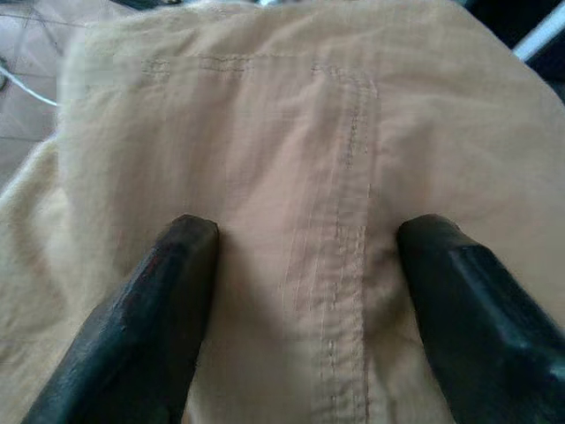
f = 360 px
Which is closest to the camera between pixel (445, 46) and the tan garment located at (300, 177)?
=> The closer one is the tan garment located at (300, 177).
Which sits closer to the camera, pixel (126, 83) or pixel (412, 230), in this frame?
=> Pixel (412, 230) is closest.
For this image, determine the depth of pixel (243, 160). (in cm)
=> Roughly 10.4 cm.
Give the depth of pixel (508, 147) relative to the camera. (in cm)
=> Estimated at 11.4 cm.
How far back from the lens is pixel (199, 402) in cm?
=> Maybe 8.5 cm.
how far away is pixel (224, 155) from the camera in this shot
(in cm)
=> Maybe 10.5 cm.
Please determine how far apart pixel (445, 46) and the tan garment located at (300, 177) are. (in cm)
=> About 7.7 cm apart.
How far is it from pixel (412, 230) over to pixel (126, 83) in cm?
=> Close to 9.3 cm.
